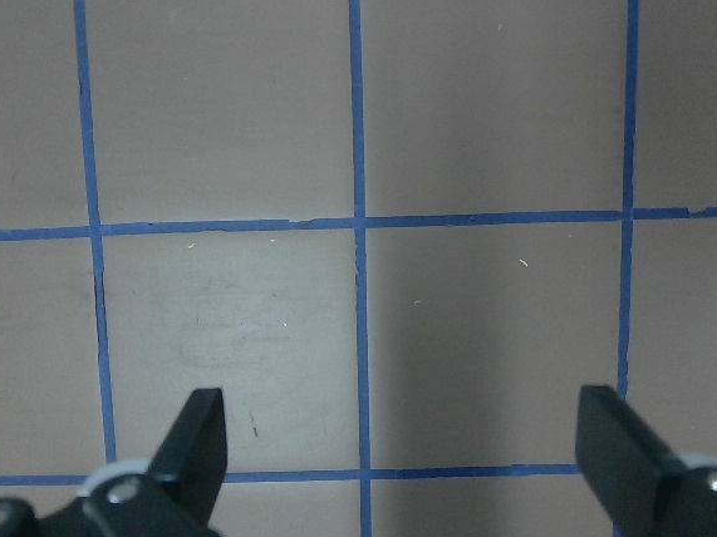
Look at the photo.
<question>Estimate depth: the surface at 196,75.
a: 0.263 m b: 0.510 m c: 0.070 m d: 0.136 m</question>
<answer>b</answer>
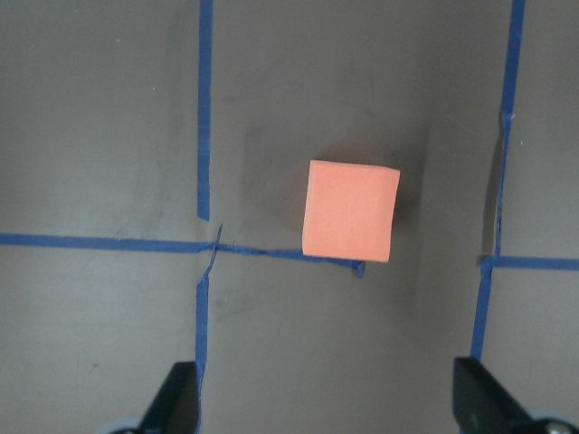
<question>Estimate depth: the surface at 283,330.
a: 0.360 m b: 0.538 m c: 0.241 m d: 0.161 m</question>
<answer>a</answer>
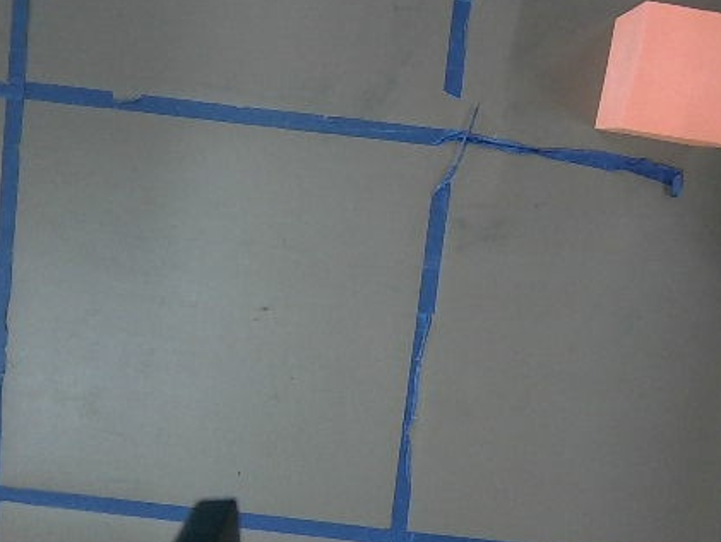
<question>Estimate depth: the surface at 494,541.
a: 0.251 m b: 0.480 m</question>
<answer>b</answer>
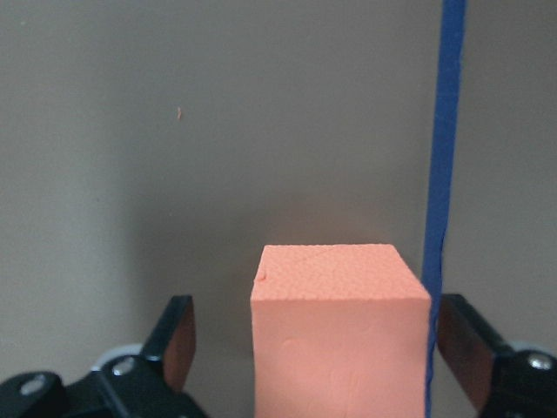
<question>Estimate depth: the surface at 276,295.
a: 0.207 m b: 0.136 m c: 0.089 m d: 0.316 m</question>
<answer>b</answer>
